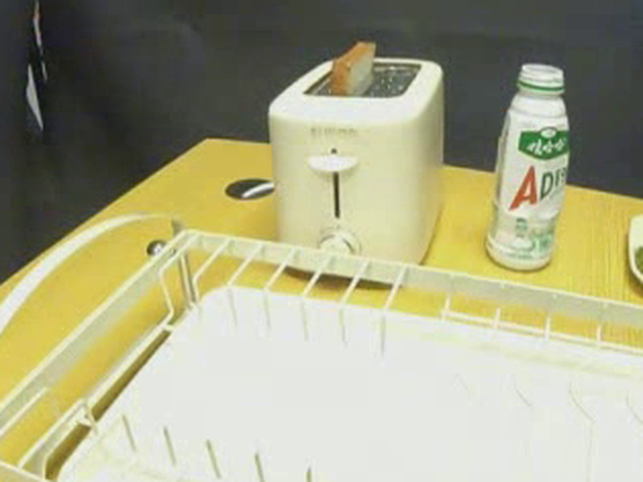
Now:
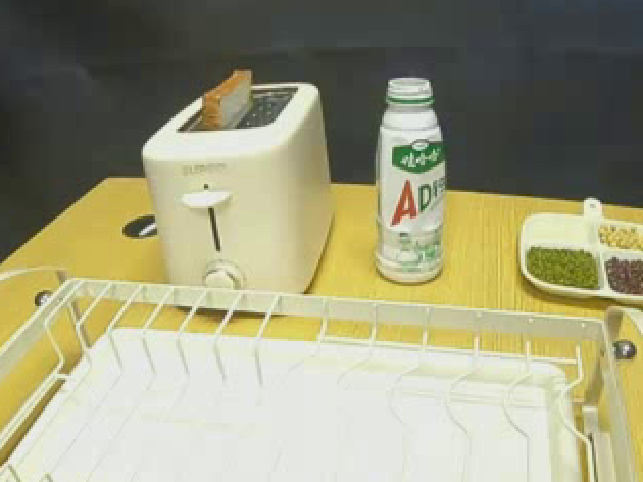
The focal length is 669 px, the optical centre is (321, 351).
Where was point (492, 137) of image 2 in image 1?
[602, 136]
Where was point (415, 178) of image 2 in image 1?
[539, 165]
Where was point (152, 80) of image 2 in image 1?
[259, 48]
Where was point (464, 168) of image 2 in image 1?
[578, 162]
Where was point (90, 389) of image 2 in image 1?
[204, 345]
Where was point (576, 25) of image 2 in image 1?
out of view
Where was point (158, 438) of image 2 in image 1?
[266, 402]
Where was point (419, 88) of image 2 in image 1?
[551, 76]
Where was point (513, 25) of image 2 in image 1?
[631, 25]
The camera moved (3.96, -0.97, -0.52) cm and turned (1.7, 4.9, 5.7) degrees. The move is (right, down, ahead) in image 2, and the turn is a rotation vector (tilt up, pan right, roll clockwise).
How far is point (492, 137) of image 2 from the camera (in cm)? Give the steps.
In image 1: (602, 136)
Lens distortion: too large to triangulate
Estimated depth ≈ 84.3 cm
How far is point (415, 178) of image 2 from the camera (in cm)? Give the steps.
In image 1: (539, 165)
Lens distortion: too large to triangulate
Estimated depth ≈ 50.6 cm
